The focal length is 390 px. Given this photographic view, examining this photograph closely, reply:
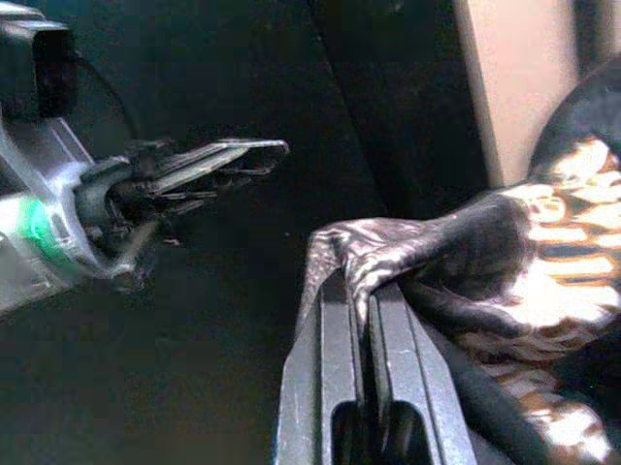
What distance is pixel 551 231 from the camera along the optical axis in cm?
11.9

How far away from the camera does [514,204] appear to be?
115 millimetres

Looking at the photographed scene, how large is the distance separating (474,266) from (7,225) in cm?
20.4

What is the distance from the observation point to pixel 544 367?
10.3 centimetres

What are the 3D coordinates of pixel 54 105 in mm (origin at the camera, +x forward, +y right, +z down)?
(195, -127, -61)

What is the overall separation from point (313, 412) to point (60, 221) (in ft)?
0.566

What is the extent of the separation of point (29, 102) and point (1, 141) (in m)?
0.022

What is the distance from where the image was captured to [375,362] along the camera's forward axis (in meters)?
0.075

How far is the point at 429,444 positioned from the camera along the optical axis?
61 millimetres

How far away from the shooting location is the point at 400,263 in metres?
0.091

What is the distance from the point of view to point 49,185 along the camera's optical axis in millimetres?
187

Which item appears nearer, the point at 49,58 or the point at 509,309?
the point at 509,309

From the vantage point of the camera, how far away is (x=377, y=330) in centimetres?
7.8

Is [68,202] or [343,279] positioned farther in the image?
[68,202]

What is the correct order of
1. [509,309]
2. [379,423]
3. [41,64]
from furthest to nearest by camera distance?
[41,64]
[509,309]
[379,423]

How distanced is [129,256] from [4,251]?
5.5cm

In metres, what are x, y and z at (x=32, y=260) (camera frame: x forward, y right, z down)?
(0.192, -0.137, 0.016)

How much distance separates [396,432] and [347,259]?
39mm

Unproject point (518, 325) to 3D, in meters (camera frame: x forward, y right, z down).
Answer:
(0.099, 0.052, 0.025)

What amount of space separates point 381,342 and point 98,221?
16.9 centimetres

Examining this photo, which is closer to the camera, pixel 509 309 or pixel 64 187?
pixel 509 309

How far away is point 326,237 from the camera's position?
0.370 feet

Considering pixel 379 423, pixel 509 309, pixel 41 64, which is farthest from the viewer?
pixel 41 64
